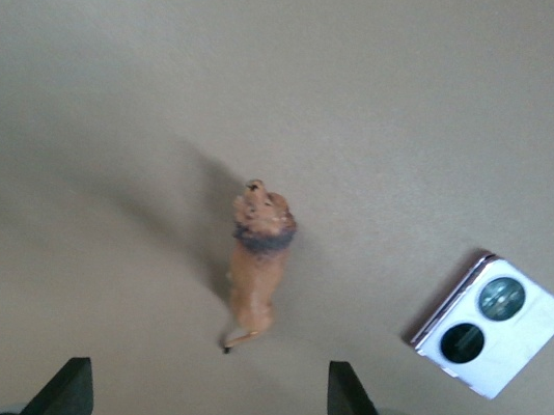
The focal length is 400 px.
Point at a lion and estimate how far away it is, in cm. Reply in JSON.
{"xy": [260, 258], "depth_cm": 20.9}
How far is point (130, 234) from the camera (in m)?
0.268
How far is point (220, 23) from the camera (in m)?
0.240
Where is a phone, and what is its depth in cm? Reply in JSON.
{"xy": [491, 325], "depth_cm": 27.6}
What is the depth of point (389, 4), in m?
0.239
